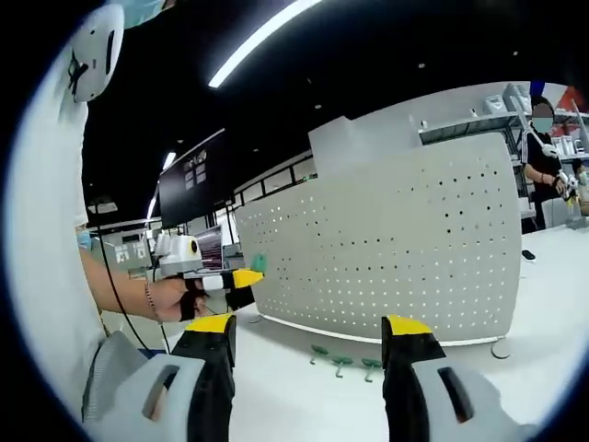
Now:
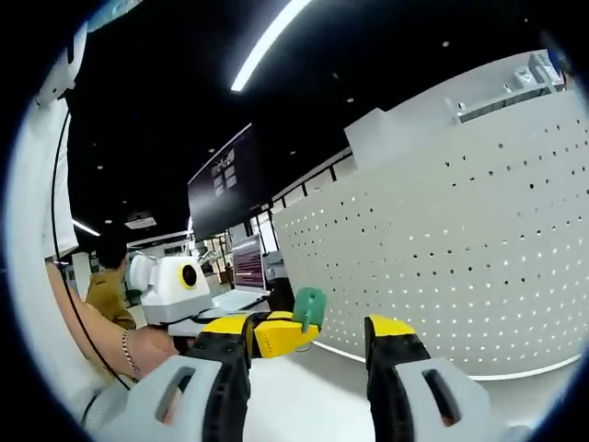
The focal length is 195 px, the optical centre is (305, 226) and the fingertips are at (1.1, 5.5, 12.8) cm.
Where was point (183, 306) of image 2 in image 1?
[191, 263]
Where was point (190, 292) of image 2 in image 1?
[194, 256]
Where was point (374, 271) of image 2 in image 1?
[325, 265]
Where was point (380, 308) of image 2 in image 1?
[328, 294]
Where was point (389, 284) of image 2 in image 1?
[337, 276]
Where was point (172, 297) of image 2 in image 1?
[186, 258]
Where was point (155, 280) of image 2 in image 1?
[175, 247]
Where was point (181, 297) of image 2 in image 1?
[190, 258]
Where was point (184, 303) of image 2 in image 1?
[192, 262]
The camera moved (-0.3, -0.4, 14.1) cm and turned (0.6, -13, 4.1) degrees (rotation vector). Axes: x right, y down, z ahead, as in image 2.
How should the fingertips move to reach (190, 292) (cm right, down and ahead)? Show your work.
Match in image 1: (194, 256)
Lens distortion: too large to triangulate
Depth ≈ 16.3 cm
Right of the camera ≈ -11.5 cm
Down from the camera ≈ 6.6 cm
From the fingertips = (right, down, depth) - fingertips = (-11.5, 6.6, 16.3) - (1.1, 5.5, 12.8) = (-12.6, 1.1, 3.5) cm
Between the fingers? no
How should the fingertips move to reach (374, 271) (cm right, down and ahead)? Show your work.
Match in image 1: (325, 265)
Lens distortion: too large to triangulate
Depth ≈ 29.1 cm
Right of the camera ≈ 10.9 cm
Down from the camera ≈ 7.2 cm
From the fingertips = (right, down, depth) - fingertips = (10.9, 7.2, 29.1) - (1.1, 5.5, 12.8) = (9.8, 1.7, 16.3) cm
Between the fingers? no
